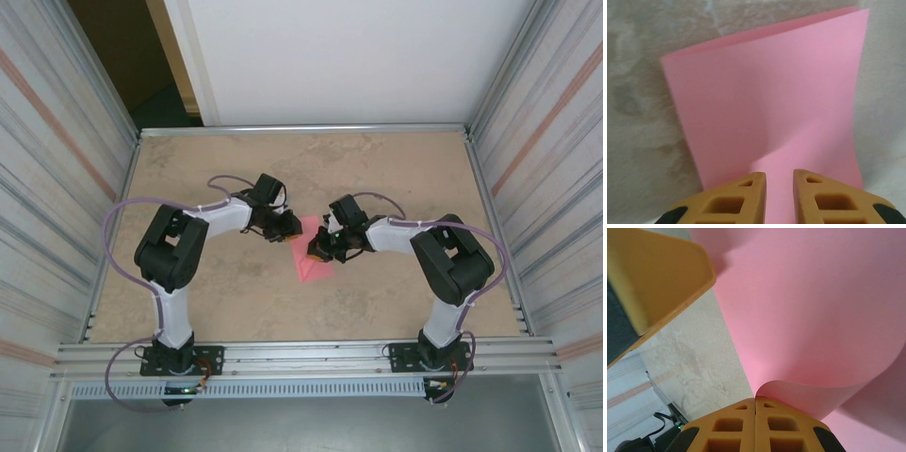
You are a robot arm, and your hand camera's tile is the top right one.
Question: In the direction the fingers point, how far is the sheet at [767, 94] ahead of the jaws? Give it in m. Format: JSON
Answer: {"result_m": 0.020}

